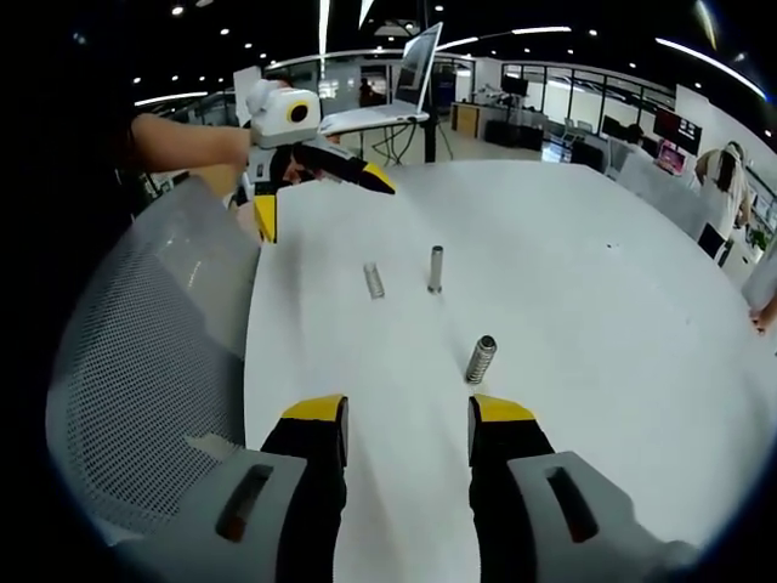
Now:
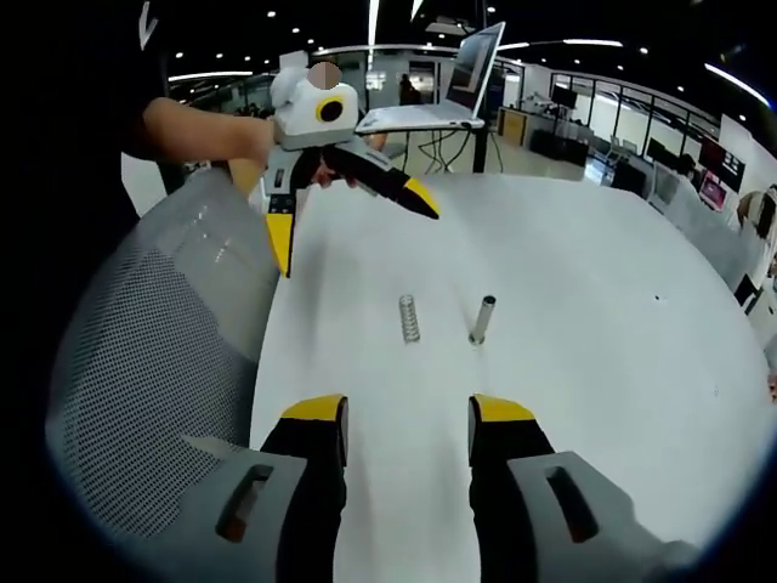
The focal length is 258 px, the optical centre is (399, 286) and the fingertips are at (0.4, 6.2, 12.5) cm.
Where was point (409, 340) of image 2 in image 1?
[375, 297]
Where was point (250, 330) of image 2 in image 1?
[234, 326]
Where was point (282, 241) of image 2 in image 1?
[268, 215]
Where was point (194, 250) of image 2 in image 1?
[180, 252]
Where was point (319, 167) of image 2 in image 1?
[290, 163]
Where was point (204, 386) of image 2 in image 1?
[196, 377]
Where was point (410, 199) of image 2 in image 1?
[370, 180]
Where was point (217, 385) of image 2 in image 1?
[209, 377]
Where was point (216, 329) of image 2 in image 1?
[204, 327]
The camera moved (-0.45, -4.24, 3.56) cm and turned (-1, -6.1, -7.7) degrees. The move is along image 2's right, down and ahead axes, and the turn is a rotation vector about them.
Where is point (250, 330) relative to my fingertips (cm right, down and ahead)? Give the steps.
Same point in image 1: (234, 326)
Lens distortion: too large to triangulate
Depth ≈ 26.8 cm
Right of the camera ≈ -17.8 cm
Down from the camera ≈ 5.3 cm
Offset = (right, down, depth) - fingertips = (-17.8, 5.3, 26.8) - (0.4, 6.2, 12.5) = (-18.2, -0.9, 14.3) cm
If I closed now, would that point be between the fingertips? no
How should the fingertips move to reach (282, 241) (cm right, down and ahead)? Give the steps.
Same point in image 1: (268, 215)
Lens distortion: too large to triangulate
Depth ≈ 17.3 cm
Right of the camera ≈ -8.6 cm
Down from the camera ≈ -3.4 cm
Offset = (right, down, depth) - fingertips = (-8.6, -3.4, 17.3) - (0.4, 6.2, 12.5) = (-9.0, -9.6, 4.8) cm
If I closed now, would that point be between the fingertips? no
